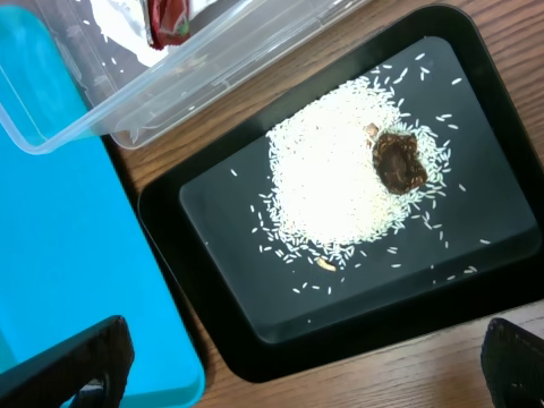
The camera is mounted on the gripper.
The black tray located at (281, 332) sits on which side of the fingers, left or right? left
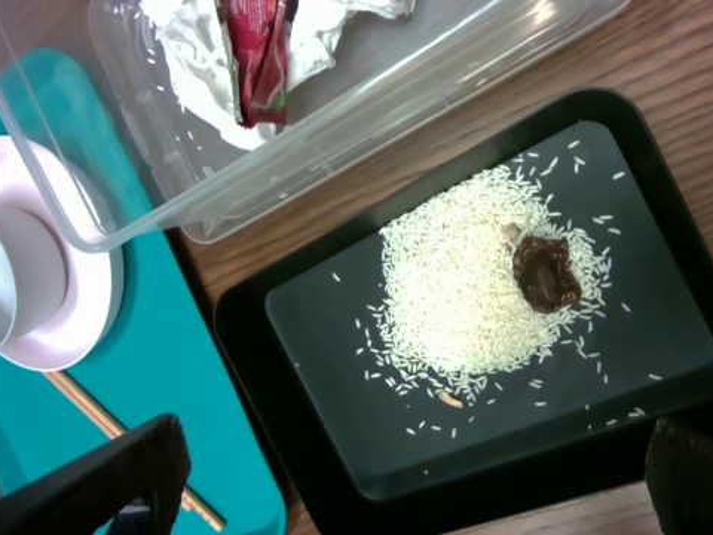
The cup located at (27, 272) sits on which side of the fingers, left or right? left
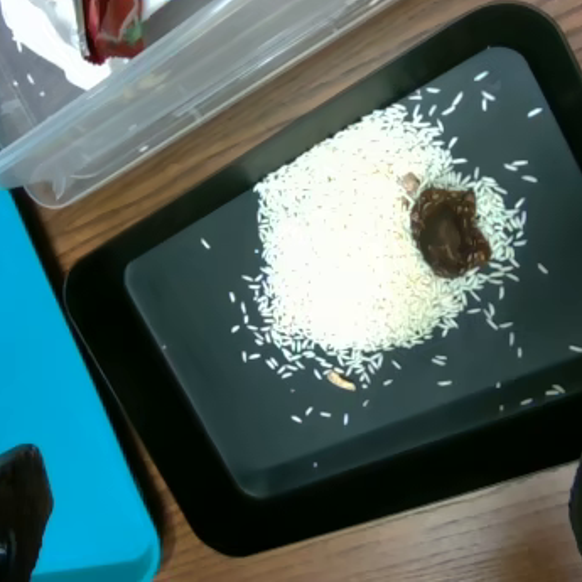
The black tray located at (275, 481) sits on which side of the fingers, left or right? left
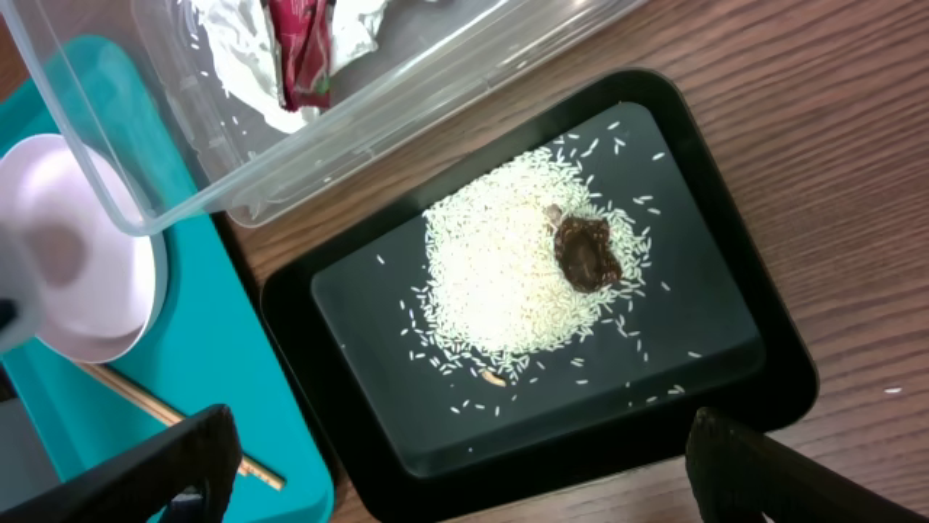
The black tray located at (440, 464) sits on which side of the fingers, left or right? left
